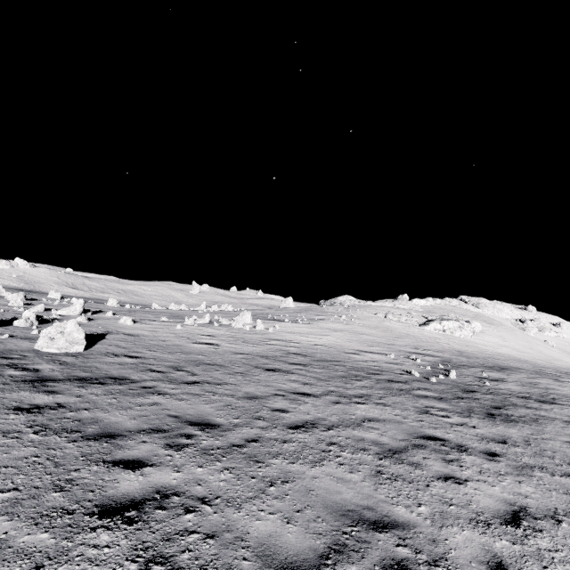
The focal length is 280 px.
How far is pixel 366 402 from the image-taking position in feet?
32.1

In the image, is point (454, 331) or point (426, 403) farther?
point (454, 331)

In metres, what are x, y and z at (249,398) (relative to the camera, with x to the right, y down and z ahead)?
(-1.06, 3.42, 8.59)

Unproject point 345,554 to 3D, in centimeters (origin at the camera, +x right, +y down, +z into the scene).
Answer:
(72, 322, 340)

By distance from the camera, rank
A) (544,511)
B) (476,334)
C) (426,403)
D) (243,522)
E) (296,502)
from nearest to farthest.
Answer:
(243,522)
(296,502)
(544,511)
(426,403)
(476,334)

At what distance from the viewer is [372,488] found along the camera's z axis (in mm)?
4836

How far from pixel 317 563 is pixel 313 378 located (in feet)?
29.1

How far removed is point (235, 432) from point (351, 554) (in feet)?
11.1

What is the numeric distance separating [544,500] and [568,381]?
22215mm

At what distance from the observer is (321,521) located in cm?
389

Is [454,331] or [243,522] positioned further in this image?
[454,331]

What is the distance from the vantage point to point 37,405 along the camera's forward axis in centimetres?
622

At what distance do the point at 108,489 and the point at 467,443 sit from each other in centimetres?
799

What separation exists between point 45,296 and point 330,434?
49372 millimetres

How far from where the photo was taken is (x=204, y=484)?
4.32 m

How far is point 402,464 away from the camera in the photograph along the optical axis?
580cm

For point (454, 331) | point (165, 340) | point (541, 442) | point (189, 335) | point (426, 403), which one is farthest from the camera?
point (454, 331)

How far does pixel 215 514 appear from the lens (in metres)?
3.75

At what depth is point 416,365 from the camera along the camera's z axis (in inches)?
718

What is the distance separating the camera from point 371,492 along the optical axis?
473 centimetres

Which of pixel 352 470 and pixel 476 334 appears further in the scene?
pixel 476 334

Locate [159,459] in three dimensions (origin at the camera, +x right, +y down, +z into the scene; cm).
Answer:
(-212, 295, 484)

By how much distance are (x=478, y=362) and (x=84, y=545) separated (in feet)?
91.9
